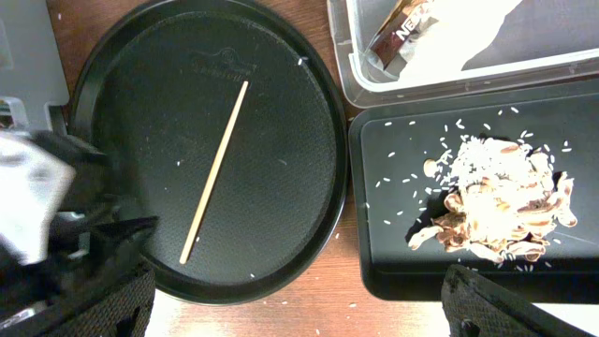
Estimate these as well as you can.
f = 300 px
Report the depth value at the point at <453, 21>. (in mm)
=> around 260 millimetres
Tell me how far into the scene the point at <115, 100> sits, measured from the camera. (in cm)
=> around 39 centimetres
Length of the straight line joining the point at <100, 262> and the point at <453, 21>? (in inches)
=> around 13 inches
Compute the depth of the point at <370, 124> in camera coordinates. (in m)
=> around 0.32 metres
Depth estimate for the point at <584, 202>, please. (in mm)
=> around 278 millimetres
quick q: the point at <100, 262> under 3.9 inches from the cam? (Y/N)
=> N
